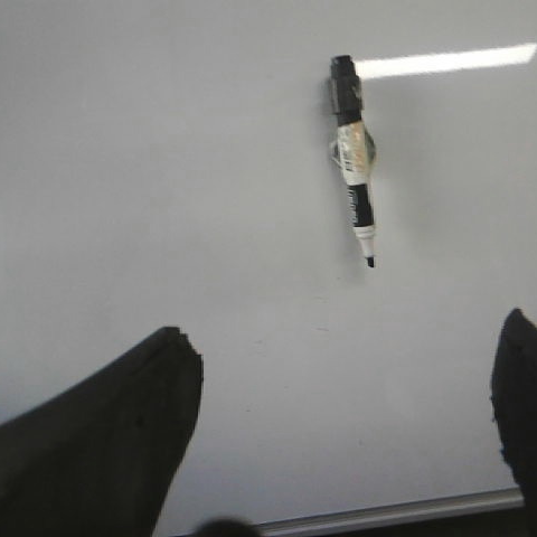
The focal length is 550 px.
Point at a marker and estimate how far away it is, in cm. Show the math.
Position in the image: (355, 145)
Endpoints: (346, 56), (362, 253)
Size in the image = √((362 − 346)² + (253 − 56)²) = 198 px
Real size ≈ 12.4 cm
Distance = focal length × real size / size in the image = 550 × 12.4 / 198 = 34.4 cm
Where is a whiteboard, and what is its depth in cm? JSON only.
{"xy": [166, 189], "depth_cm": 37.0}
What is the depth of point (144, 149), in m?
0.363
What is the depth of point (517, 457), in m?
0.105
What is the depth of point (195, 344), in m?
0.397
